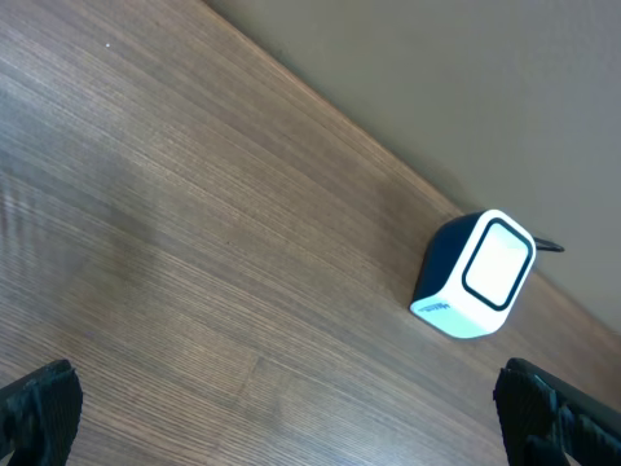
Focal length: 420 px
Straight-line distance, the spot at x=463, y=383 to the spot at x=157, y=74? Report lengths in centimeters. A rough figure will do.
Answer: approx 46 cm
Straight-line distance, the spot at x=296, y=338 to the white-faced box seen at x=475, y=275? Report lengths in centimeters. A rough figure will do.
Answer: approx 19 cm
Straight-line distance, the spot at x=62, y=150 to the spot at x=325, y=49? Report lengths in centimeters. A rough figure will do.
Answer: approx 27 cm
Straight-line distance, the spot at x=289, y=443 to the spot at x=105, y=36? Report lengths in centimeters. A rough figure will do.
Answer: approx 40 cm
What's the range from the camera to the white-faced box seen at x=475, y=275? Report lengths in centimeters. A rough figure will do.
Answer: Maybe 43 cm.
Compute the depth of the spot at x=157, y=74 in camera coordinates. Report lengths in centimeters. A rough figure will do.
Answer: 39 cm, roughly.
